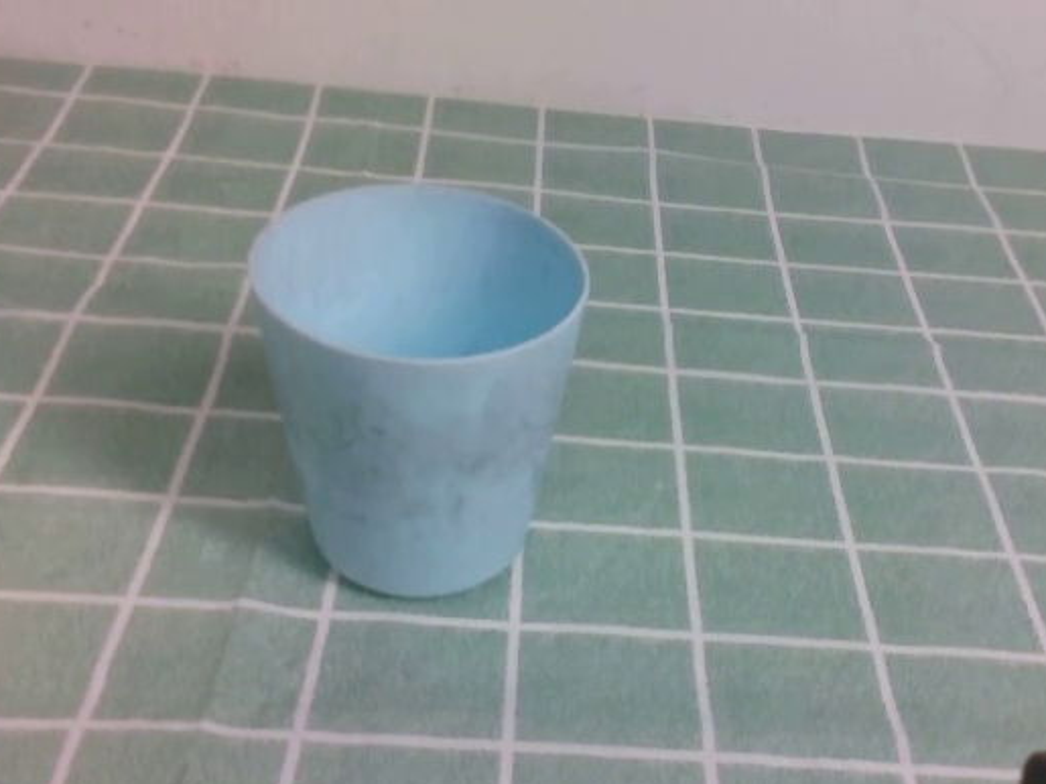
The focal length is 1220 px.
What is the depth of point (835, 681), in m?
0.330
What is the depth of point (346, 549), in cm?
32.2
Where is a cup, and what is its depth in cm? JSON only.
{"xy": [421, 384], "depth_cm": 27.0}
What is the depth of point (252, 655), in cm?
31.4
